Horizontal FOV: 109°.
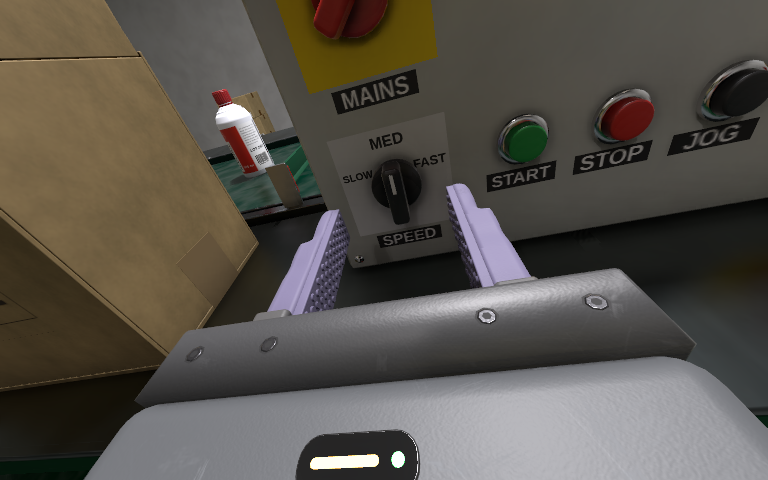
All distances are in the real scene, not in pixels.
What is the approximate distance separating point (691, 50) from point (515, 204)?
0.369 ft

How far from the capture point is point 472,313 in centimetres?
5.9

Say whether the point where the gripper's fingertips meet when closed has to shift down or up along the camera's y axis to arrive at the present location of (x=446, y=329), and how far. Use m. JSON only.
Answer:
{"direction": "down", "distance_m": 0.033}

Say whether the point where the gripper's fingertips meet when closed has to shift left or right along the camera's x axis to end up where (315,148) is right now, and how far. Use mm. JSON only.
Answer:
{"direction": "left", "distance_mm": 51}

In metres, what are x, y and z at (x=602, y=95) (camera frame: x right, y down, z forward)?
(0.124, -0.082, 0.157)

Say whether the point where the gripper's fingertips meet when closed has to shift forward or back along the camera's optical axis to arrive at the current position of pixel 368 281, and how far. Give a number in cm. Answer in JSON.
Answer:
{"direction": "forward", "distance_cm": 7.7}

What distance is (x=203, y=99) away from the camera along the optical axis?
163.08 inches

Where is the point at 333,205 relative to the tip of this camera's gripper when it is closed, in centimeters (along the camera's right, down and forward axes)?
(-4.3, -1.1, 5.1)

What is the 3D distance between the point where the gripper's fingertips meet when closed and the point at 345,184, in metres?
0.06

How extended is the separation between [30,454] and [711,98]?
458 millimetres

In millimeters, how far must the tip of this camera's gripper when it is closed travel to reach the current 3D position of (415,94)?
71

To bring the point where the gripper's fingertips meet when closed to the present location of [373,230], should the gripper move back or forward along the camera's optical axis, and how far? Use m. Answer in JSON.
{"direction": "forward", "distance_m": 0.062}

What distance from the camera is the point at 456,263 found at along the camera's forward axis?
221 mm

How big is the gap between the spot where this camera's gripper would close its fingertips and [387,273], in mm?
90

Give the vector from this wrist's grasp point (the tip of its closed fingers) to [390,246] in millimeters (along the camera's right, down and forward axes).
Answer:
(-1, 20, 71)

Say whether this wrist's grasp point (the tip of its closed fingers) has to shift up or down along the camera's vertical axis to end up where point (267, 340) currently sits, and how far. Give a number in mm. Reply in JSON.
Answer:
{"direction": "down", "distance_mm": 39}

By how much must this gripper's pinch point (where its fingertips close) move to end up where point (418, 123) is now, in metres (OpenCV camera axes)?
(0.015, -0.057, 0.017)

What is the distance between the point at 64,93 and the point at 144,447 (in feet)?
0.75

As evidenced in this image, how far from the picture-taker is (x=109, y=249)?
0.577ft

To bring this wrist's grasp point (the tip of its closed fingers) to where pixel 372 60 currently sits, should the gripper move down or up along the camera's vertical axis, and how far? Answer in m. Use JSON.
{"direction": "up", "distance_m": 0.084}
